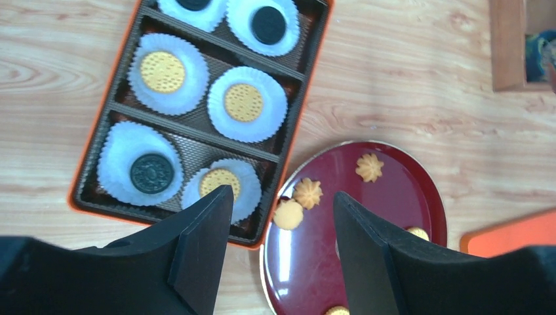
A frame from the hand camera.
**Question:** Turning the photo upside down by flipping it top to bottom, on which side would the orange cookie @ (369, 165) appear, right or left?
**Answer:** right

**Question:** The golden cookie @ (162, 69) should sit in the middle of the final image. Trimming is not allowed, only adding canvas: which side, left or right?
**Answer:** left

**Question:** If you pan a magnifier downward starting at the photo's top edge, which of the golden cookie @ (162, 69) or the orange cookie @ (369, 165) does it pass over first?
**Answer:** the golden cookie

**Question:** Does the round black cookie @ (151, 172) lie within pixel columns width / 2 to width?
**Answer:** no

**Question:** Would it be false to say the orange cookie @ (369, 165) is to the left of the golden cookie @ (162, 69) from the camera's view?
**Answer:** yes

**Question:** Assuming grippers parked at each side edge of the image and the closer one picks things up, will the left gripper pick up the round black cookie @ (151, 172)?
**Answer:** yes

